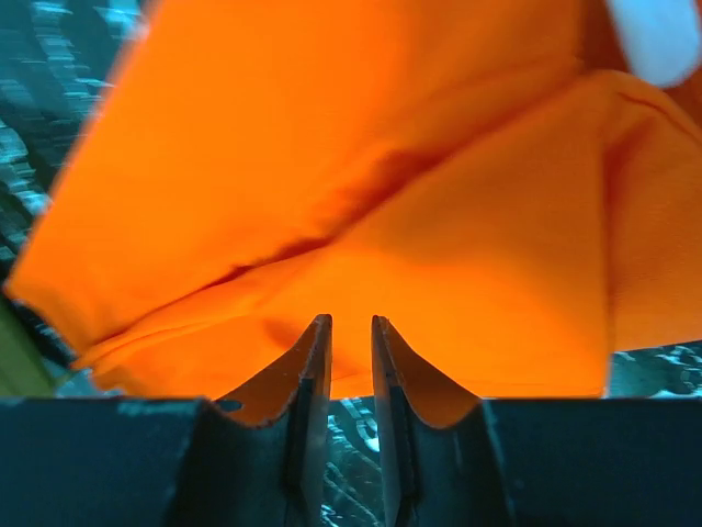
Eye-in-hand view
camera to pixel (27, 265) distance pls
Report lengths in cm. Roughly 41.0 centimeters from the viewpoint.
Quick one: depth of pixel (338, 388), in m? Looks like 0.235 meters.
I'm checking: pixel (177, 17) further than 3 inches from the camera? yes
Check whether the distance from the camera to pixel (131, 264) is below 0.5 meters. yes
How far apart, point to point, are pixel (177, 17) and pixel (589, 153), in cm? I get 16.6 centimeters.
